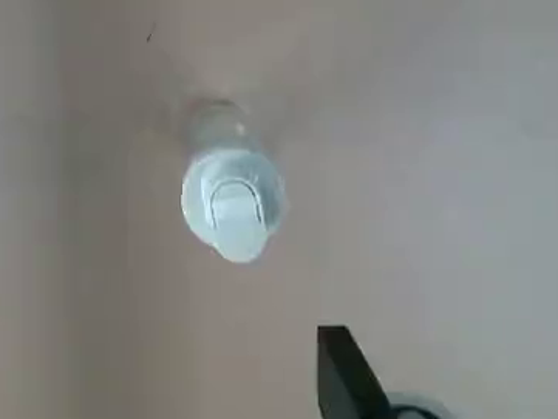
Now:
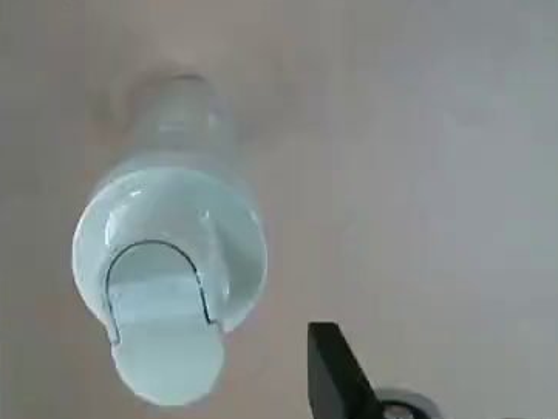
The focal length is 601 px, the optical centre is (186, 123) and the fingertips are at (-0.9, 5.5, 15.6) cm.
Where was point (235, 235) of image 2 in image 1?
[272, 189]
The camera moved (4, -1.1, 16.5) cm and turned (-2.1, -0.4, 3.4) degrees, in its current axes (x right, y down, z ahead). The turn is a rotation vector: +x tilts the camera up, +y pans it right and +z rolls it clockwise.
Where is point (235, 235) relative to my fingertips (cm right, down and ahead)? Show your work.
In image 1: (272, 189)
Lens distortion: small
Without the rotation = (272, 189) rotated by (2.1, 0.4, -3.4) degrees = (279, 162)
Disparity in y = 162 - 235 = -73 px
Pixels from centre = 162 - 123 = 39 px
Depth = (focal length · move down - pixels from centre · move ahead) / disparity = (601 · (-1.1) - 39 · 16.5) / (-73) = (-661.1 - 643.5) / (-73) = -1304.6 / (-73) = 17.9 cm
Right of the camera = (x - centre x) · depth / focal length = (235 - 186) · 17.9 / 601 = 1.5 cm
Down from the camera = (y - centre y) · depth / focal length = (235 - 123) · 17.9 / 601 = 3.3 cm
From the fingertips = (right, down, depth) - fingertips = (1.5, 3.3, 17.9) - (-0.9, 5.5, 15.6) = (2.4, -2.2, 2.3) cm
Between the fingers? no
